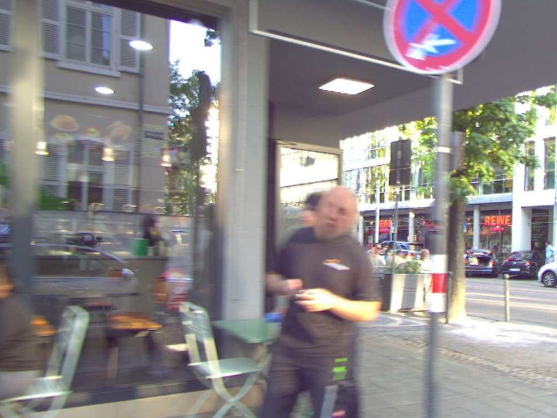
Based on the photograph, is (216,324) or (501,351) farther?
(501,351)

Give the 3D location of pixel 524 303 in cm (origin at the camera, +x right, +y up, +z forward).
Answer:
(664, -242, 1418)

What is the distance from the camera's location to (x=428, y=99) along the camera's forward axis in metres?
2.85

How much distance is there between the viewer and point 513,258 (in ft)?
88.5

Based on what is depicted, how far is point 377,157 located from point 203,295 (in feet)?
131

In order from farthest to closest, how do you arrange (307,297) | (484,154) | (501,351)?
1. (484,154)
2. (501,351)
3. (307,297)

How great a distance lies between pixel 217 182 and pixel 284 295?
72.1 inches

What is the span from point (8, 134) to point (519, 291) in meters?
17.3

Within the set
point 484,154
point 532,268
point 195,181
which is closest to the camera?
point 195,181

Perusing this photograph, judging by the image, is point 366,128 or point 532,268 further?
point 532,268

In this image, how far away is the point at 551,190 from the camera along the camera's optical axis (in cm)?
2940

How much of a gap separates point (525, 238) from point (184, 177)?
101 ft

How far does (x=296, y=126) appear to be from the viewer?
286 inches

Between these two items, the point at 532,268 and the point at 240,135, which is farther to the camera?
the point at 532,268

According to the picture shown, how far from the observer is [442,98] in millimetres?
2865

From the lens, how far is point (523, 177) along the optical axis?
31.7 metres

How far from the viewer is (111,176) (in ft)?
50.6

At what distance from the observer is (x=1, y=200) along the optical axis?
12.5 ft

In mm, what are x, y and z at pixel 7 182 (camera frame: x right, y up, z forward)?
(-1737, 154, 3770)

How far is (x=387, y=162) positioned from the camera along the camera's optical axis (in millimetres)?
11958

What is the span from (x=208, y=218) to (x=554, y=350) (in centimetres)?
566

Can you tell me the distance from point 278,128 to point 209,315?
3.36 meters

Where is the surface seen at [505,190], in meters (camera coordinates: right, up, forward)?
(13.73, 1.10, 32.33)
